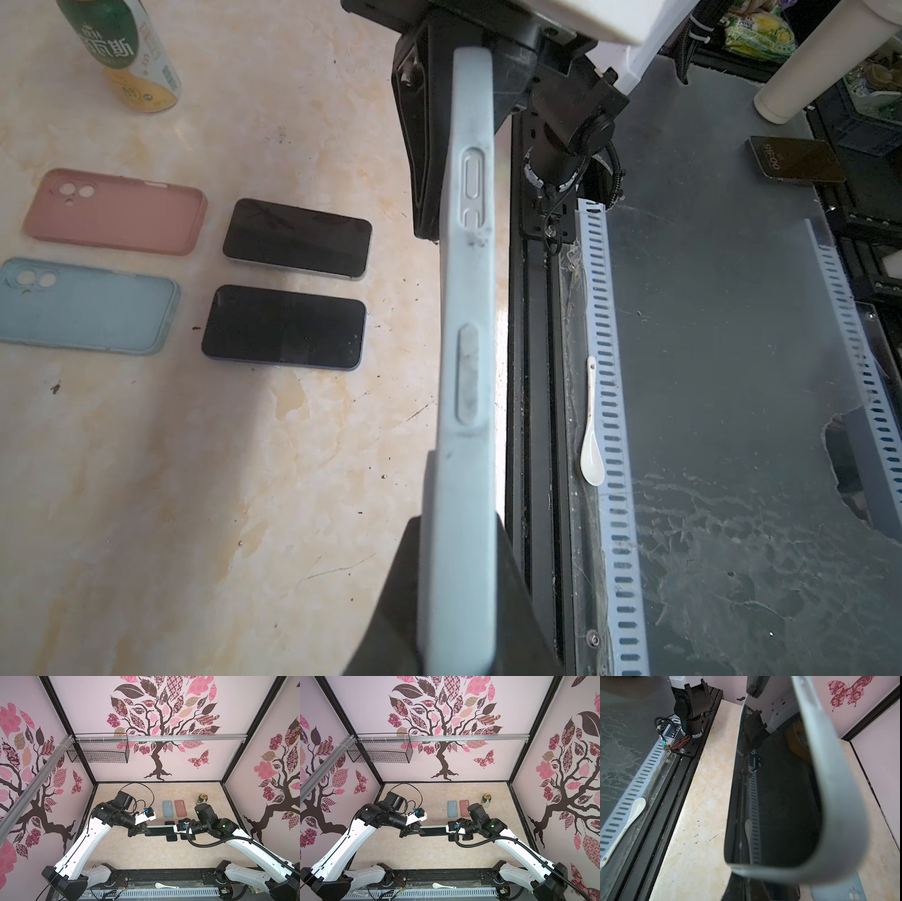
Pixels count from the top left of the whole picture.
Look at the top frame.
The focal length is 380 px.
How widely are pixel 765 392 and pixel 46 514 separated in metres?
0.720

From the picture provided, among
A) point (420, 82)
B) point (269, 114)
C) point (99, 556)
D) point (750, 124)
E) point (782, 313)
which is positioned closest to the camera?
point (420, 82)

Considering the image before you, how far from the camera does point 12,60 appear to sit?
1.359 ft

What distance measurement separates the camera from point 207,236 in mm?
394

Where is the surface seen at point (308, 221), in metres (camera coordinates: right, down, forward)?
(-0.157, -0.121, 0.413)

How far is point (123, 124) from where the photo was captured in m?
0.416

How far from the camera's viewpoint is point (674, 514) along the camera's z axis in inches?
15.54

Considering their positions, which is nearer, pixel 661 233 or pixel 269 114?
pixel 269 114

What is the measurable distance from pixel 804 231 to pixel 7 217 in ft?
3.232

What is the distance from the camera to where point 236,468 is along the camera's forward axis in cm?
33.4

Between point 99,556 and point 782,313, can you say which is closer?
point 99,556

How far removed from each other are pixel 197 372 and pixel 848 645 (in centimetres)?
67.7

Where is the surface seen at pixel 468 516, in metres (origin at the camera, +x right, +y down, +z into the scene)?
(0.003, 0.027, 0.063)

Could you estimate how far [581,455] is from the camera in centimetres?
38.6

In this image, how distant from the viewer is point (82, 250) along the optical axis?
36.5 centimetres

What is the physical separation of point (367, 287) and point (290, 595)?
0.887 feet

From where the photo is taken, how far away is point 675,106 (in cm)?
60.8
